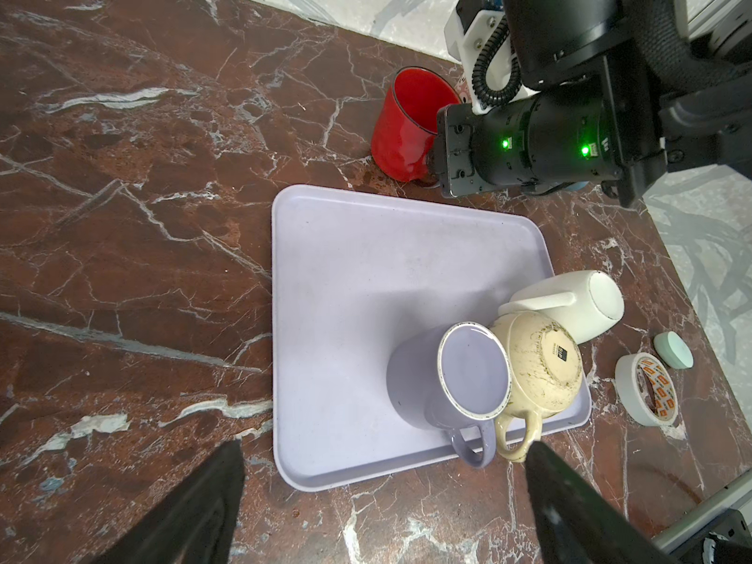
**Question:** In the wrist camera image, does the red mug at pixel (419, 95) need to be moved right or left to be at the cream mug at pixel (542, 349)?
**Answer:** right

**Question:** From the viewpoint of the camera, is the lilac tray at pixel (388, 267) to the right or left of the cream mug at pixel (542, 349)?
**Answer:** left

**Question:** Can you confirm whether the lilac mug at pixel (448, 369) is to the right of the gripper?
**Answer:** yes

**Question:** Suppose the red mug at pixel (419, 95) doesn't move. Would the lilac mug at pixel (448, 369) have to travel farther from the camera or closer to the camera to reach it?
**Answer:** farther

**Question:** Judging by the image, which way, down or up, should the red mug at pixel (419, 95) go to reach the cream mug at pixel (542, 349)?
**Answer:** down

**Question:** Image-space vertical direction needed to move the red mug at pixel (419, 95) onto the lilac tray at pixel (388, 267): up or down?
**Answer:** down

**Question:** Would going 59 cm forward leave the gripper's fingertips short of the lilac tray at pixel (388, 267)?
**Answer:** no

